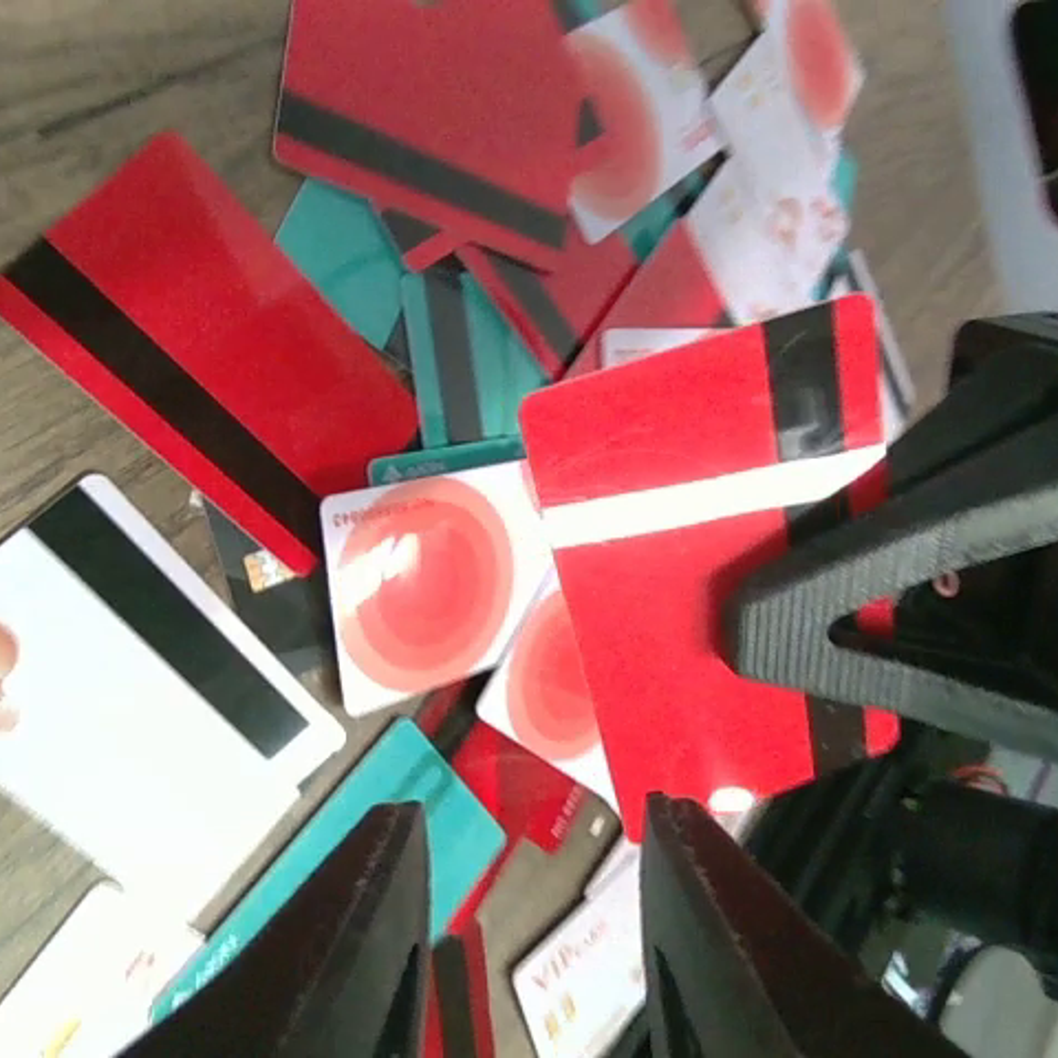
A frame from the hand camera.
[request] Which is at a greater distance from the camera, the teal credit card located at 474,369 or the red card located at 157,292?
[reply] teal credit card
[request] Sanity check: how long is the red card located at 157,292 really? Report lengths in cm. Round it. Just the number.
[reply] 8
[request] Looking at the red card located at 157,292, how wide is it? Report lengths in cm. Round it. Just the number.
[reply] 5
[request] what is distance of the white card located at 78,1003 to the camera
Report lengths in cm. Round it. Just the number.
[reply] 17
